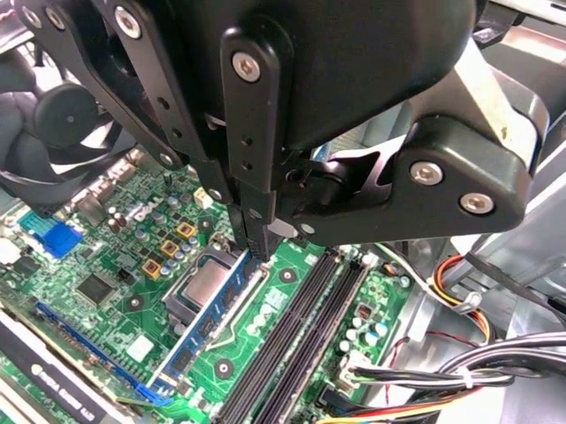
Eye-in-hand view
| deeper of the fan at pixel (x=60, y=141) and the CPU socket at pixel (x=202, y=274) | the CPU socket |
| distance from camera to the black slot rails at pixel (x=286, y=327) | 0.23 meters |
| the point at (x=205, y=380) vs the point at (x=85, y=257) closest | the point at (x=205, y=380) |
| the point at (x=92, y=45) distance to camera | 0.09 meters |
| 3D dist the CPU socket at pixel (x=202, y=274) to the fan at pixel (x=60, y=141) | 0.12 meters |
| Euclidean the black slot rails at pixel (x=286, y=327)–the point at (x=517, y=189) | 0.19 meters |
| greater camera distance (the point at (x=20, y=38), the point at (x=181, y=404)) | the point at (x=181, y=404) |
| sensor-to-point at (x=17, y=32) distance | 0.15 meters |
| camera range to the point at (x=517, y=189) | 0.07 meters |
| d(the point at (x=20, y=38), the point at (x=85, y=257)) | 0.15 meters |
